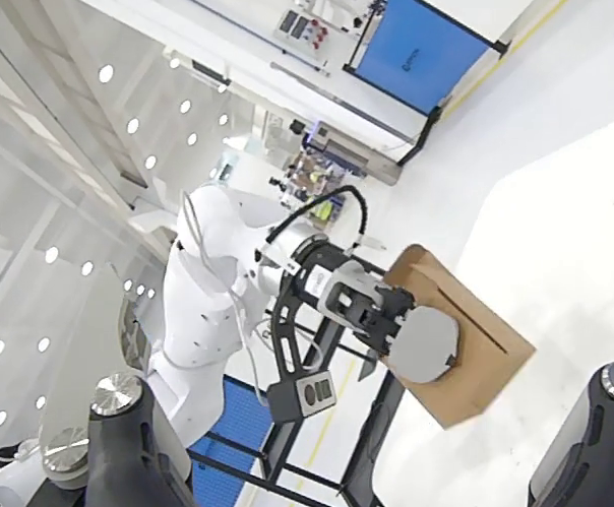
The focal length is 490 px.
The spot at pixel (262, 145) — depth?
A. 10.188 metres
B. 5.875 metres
B
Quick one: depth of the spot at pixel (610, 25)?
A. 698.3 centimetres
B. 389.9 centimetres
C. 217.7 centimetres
C
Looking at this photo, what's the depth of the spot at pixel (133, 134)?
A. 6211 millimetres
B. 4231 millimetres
A
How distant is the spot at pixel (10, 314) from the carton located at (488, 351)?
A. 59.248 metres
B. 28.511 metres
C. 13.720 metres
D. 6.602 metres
D
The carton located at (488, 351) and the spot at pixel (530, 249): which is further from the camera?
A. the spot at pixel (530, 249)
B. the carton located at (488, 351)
A
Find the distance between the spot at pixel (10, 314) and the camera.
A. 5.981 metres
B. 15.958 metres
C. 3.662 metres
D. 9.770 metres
A
